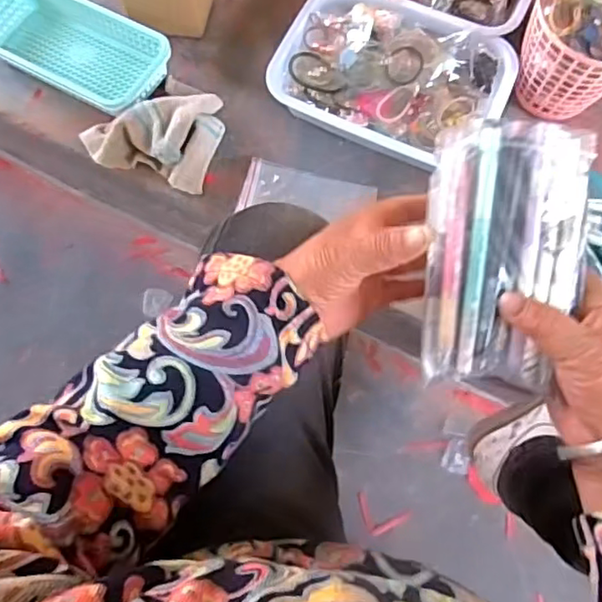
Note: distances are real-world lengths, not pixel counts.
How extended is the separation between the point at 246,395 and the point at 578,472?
0.204 metres

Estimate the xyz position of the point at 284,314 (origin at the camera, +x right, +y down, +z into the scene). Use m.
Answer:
(-0.010, 0.008, 0.368)

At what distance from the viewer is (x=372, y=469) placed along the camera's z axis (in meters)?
0.853

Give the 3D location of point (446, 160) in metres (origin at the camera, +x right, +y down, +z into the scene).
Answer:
(0.089, -0.087, 0.361)

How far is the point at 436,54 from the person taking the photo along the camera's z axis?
737 millimetres

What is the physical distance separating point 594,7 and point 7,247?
2.899ft

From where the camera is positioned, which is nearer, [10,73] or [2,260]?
[10,73]

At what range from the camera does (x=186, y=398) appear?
0.344m

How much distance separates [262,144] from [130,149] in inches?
6.87

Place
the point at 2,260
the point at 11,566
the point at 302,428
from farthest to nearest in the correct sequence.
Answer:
the point at 2,260
the point at 302,428
the point at 11,566

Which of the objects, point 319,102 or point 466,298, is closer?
point 466,298

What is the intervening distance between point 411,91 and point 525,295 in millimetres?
445

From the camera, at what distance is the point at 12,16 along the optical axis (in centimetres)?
78.9

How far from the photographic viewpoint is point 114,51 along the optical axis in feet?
2.513

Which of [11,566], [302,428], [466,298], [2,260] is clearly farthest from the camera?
[2,260]

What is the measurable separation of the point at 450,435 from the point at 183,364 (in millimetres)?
616

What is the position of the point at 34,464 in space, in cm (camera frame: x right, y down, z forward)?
(-13.6, 8.3, 31.2)

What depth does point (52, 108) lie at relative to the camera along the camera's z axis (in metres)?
0.792

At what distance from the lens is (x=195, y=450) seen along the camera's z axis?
350 mm

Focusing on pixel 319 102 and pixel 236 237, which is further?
pixel 319 102

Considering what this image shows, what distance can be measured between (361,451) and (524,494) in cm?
26.0

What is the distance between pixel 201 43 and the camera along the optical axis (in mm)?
824

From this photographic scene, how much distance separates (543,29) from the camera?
665 millimetres
